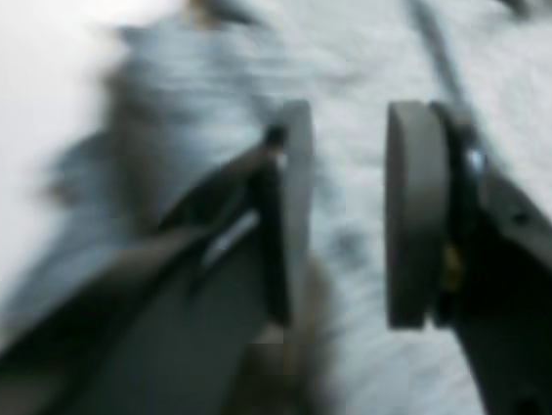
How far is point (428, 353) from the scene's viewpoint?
7.37 inches

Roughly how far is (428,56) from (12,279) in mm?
170

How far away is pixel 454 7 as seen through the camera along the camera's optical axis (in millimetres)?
214

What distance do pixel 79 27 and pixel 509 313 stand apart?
180mm

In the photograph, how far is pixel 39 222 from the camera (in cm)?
18.9

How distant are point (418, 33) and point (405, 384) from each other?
13.7 cm

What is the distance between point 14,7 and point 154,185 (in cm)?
8.1

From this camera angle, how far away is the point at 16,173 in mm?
191

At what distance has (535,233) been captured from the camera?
0.076m

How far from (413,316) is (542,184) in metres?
0.135

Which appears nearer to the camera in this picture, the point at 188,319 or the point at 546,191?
the point at 188,319

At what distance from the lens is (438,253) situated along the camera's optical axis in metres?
0.094

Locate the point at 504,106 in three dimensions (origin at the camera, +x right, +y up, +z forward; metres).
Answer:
(0.097, 0.043, 0.211)

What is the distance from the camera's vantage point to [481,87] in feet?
0.689

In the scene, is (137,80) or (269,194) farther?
(137,80)

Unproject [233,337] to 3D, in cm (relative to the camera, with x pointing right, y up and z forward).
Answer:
(-0.7, -2.2, 9.5)

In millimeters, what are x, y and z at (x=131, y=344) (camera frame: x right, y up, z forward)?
(-16, -15, 65)

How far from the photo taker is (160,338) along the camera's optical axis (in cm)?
7.2

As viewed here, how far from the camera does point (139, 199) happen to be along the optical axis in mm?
188

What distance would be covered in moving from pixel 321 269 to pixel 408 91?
0.080m
